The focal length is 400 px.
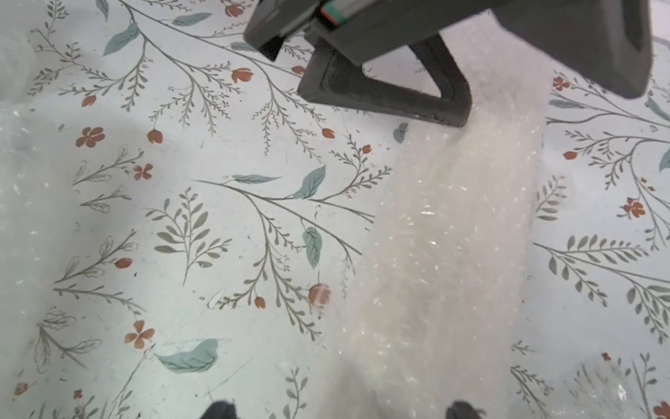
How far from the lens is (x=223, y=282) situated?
0.210m

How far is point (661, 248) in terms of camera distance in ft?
0.769

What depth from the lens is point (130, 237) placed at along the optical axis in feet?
0.720

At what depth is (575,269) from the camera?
0.735 feet

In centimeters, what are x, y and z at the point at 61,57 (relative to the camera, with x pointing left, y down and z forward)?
(19.8, -10.3, 28.8)

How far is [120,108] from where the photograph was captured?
267mm

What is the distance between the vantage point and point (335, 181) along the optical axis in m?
0.246

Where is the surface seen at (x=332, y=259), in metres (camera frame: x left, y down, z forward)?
(0.001, 0.025, 0.220)

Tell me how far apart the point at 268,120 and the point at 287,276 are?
10.7 cm

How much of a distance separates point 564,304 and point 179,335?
0.200 metres

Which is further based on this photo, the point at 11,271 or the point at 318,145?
the point at 318,145

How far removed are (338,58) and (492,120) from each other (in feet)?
0.298

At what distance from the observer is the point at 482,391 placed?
0.140 m

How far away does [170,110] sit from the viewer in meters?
0.268

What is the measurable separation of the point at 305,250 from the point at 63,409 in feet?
0.416

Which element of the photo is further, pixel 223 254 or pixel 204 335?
pixel 223 254

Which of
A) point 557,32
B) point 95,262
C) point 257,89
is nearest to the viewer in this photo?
point 557,32

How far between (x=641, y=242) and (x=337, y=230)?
182mm

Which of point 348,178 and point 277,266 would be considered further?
point 348,178

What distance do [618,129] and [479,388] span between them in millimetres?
239

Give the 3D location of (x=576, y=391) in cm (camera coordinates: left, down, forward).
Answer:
(-11.6, 8.2, 19.1)

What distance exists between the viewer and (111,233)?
22.0 cm

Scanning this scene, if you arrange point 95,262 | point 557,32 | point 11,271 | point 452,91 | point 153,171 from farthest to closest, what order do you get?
point 153,171 → point 95,262 → point 452,91 → point 11,271 → point 557,32
